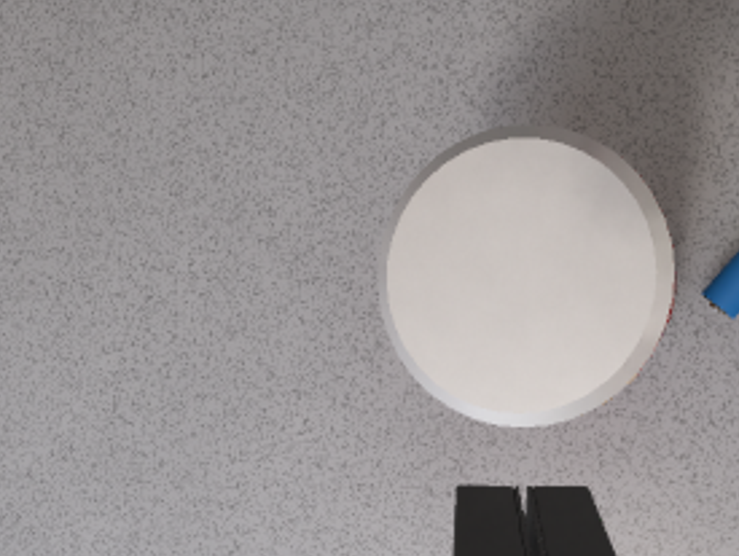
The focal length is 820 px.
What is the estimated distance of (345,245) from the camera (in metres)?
0.334

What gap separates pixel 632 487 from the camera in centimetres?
29.0

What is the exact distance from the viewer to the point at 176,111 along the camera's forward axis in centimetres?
36.3

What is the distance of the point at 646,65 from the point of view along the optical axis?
0.968ft

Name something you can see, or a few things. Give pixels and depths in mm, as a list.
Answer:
- can (525,275): 198 mm

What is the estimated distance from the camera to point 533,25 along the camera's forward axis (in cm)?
31.0

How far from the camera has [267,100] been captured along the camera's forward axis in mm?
348

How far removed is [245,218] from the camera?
350mm
